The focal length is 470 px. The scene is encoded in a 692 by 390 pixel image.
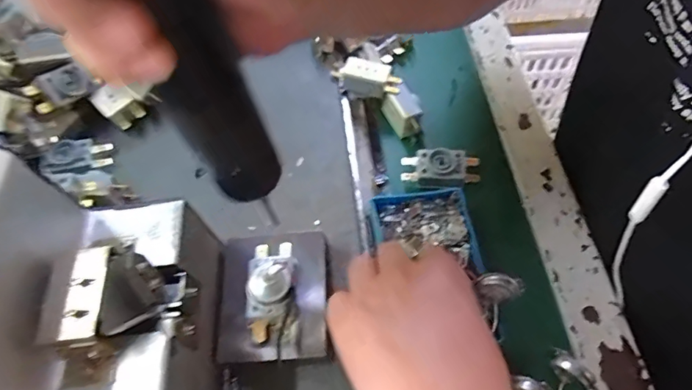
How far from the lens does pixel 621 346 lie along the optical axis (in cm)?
30.8

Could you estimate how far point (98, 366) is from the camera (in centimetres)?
22.2

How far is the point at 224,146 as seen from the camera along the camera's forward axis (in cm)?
21.4

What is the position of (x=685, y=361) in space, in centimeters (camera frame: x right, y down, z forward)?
(20.3, 10.0, 28.1)

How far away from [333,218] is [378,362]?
137 mm

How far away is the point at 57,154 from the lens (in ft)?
1.199

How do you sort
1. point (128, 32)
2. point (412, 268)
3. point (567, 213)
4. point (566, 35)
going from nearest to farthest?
point (128, 32), point (412, 268), point (567, 213), point (566, 35)

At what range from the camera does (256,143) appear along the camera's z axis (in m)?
0.220

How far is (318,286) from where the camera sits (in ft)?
0.960

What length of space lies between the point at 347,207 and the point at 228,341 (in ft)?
0.417

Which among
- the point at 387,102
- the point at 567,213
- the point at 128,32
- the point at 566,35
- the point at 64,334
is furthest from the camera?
the point at 566,35

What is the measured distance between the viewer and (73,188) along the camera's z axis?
1.080ft

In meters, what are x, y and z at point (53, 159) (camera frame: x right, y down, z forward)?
(-0.226, -0.028, 0.364)

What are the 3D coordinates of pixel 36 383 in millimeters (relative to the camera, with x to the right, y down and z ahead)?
(-145, 88, 220)

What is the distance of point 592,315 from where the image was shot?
1.047 ft

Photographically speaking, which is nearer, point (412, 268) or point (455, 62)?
point (412, 268)

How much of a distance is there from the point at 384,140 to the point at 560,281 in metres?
0.183

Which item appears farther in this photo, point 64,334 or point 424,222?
point 424,222

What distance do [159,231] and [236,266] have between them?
0.207ft

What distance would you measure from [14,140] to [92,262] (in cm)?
18.4

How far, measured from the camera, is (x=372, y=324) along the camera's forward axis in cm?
23.7

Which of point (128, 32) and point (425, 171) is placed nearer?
point (128, 32)

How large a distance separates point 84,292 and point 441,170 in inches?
10.07
